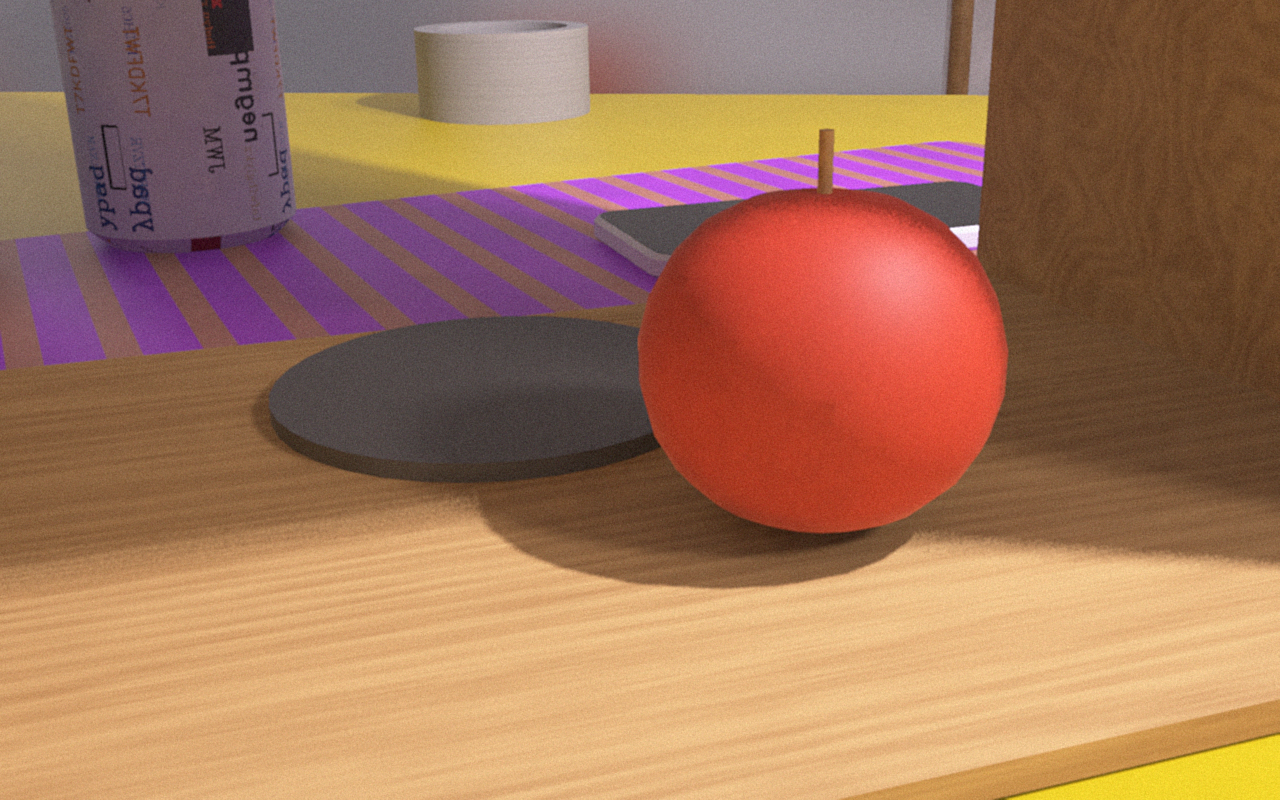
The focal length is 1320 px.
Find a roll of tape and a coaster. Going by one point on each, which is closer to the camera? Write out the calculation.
Roll of tape: pixel (502, 71), depth ≈ 71.2 cm
Coaster: pixel (469, 400), depth ≈ 28.0 cm
Comparison: 28.0 < 71.2
Closer: coaster
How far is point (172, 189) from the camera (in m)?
0.436
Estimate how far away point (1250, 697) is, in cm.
17.8
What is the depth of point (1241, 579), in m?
0.209
